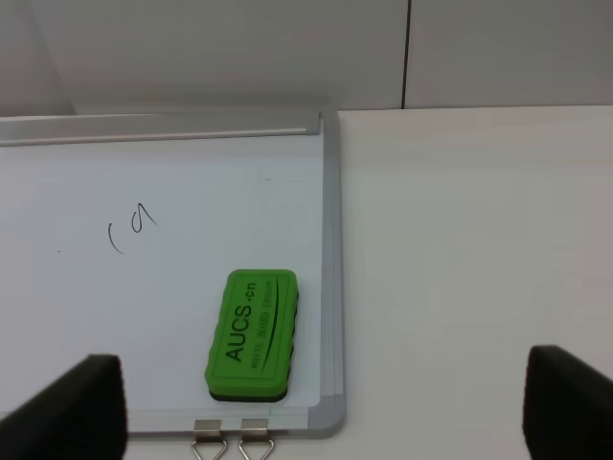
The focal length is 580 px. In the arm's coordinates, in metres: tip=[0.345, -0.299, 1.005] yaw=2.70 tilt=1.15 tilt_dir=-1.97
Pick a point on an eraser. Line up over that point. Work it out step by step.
Eraser: pixel (250, 355)
Where the gripper would land: below the picture
Error right in the picture ≈ -0.058 m
Error up in the picture ≈ 0.165 m
Picture right, in the arm's axes = (cos(yaw), sin(yaw)) = (cos(2.70), sin(2.70)) = (-0.904, 0.427)
Picture up, in the arm's axes = (-sin(yaw), cos(yaw)) = (-0.427, -0.904)
Move = error right * picture right + error up * picture up = -0.058 * (-0.904, 0.427) + 0.165 * (-0.427, -0.904) = (-0.018, -0.174) m
Goal = tip + move = (0.345, -0.299) + (-0.018, -0.174) = (0.327, -0.473) m
Distance to move = sqrt((-0.018)^2 + (-0.174)^2) = 0.175 m
Lined up before the move (within 0.02 m)? 0.175 >= 0.02, so no
